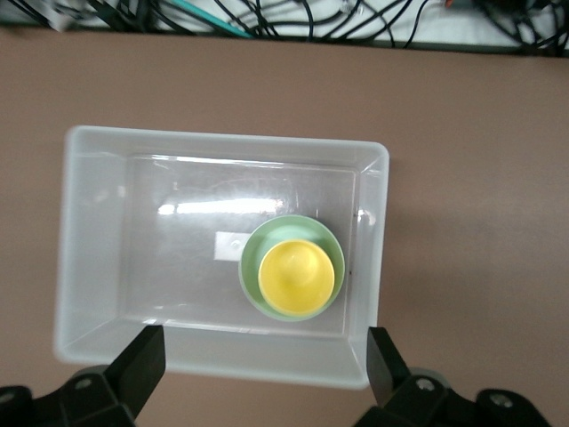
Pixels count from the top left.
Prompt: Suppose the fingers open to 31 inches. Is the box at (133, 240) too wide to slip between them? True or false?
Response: false

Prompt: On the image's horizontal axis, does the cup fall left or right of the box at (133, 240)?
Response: right

